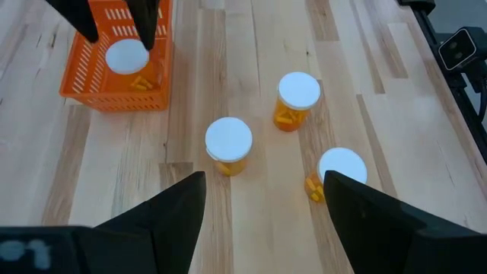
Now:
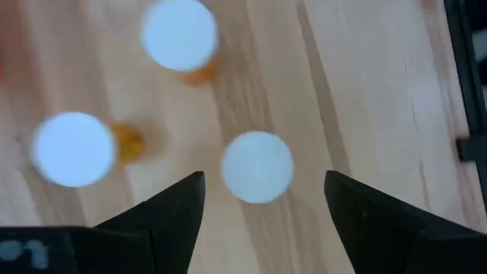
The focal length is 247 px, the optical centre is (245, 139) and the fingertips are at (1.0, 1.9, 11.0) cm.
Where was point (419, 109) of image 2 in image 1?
[455, 177]
